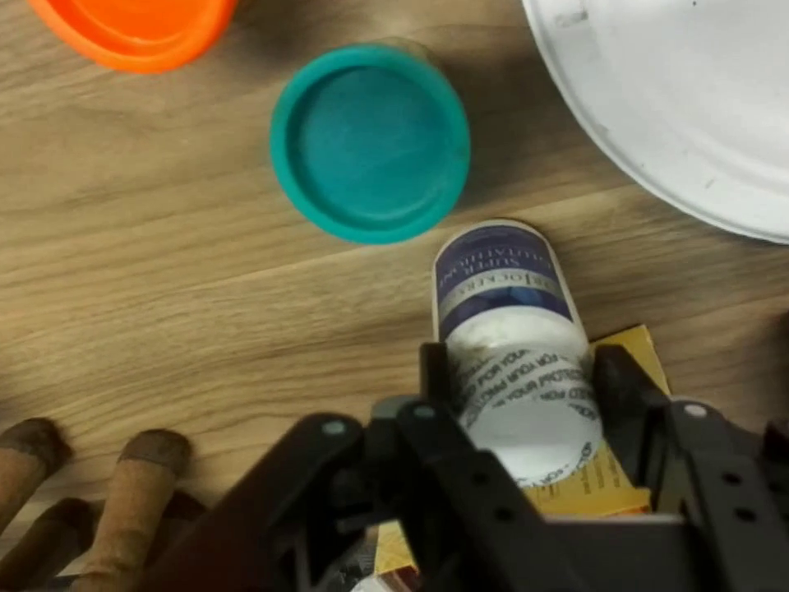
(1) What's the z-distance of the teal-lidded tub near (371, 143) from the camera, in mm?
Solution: ~152mm.
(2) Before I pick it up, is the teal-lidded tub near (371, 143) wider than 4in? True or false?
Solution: False.
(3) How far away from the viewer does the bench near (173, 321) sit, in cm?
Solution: ~25.7cm.
